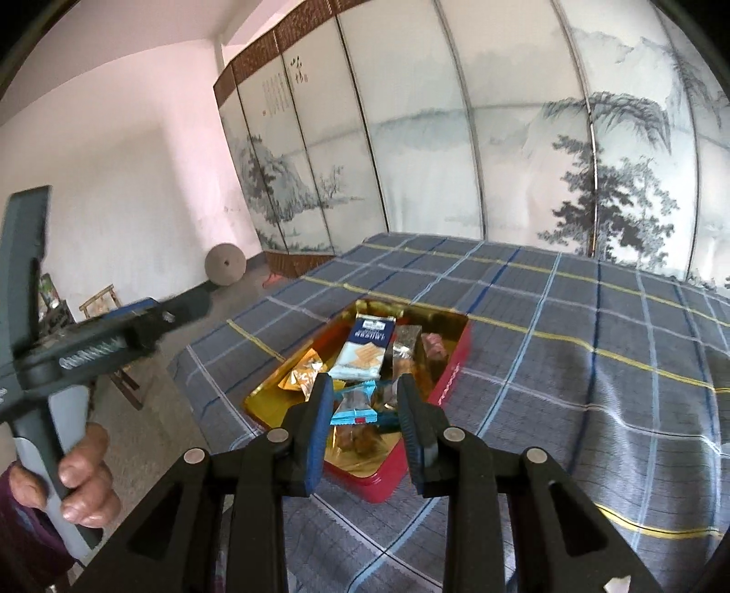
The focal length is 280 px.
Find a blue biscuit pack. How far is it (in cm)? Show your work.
Location: (361, 357)
Opposite edges: (346, 342), (384, 354)
Span in the image = sqrt((384 - 346)**2 + (354 - 342)**2) = 40 px
True span ~ 5.2 cm
Distance = focal length * true span / span in the image = 280 * 5.2 / 40 = 36.4 cm
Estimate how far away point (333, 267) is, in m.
0.715
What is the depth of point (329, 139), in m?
1.329
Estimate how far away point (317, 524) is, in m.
0.190
